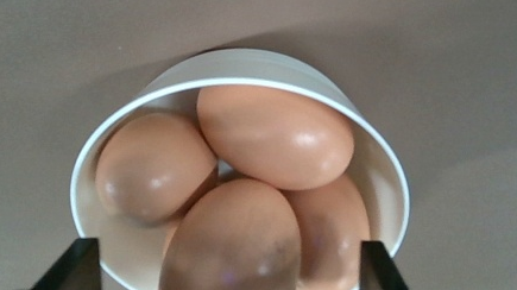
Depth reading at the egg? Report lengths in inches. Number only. 5.5
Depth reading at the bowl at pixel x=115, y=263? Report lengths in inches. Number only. 7.2
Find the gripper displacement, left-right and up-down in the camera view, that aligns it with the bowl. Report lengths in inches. left 1.9 / down 0.5
